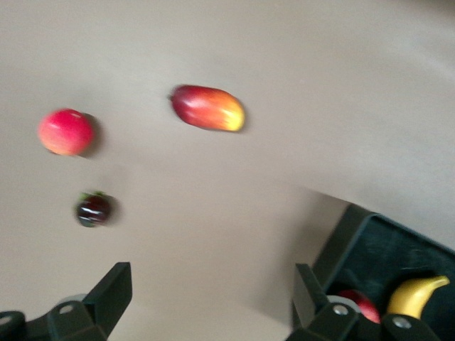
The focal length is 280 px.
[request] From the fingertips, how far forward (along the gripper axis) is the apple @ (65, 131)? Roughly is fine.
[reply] Approx. 29 cm
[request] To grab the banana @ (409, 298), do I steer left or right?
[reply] Right
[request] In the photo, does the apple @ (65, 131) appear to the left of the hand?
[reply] Yes
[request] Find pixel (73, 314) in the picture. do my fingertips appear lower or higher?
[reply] Higher
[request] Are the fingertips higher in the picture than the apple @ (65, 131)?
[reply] No
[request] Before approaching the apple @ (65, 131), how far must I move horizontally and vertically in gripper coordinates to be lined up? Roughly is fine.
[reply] Left 26 cm, then up 11 cm
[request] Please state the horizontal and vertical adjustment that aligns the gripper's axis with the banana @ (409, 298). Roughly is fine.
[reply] Right 30 cm, then down 16 cm
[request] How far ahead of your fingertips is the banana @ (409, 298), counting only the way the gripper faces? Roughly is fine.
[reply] Approx. 26 cm
